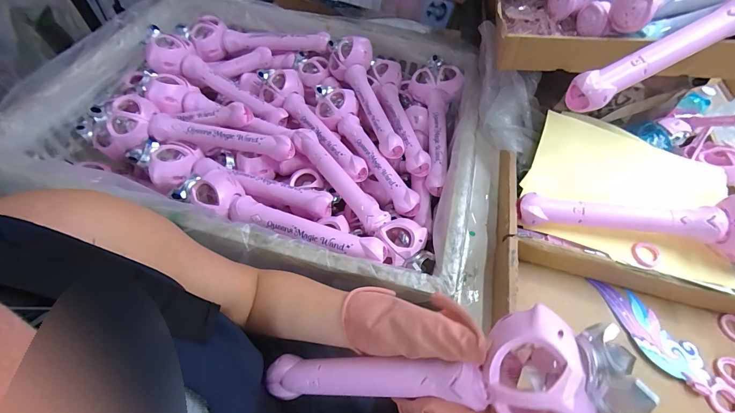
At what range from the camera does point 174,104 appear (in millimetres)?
656

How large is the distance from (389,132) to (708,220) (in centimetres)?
49.5

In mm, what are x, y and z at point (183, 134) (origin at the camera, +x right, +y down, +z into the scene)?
(-344, -135, 602)

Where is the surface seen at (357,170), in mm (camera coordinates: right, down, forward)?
(-19, -68, 614)

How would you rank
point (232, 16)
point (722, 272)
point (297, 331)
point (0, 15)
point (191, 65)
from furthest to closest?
1. point (0, 15)
2. point (232, 16)
3. point (191, 65)
4. point (722, 272)
5. point (297, 331)

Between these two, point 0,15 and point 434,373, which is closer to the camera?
point 434,373

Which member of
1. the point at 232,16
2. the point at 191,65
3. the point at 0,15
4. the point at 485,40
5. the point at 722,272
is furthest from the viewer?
the point at 0,15

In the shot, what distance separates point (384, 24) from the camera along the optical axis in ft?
2.65

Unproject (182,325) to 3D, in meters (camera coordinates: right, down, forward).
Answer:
(-0.139, 0.089, 0.241)

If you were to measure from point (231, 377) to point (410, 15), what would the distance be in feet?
3.00

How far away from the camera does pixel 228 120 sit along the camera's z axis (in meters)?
0.63

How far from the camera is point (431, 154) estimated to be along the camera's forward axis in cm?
65.9

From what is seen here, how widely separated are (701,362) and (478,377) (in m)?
0.39

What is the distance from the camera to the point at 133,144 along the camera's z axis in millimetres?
607

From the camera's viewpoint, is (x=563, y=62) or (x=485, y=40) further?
(x=485, y=40)

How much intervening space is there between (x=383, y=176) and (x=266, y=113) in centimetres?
29.8

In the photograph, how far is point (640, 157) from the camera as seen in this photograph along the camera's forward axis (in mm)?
546

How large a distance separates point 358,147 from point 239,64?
376 mm

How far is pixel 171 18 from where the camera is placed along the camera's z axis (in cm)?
76.3

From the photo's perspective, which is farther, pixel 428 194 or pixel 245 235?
pixel 428 194

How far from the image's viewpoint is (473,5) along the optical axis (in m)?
0.81

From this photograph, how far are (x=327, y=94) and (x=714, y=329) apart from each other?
764 mm

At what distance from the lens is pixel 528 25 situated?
0.52 meters
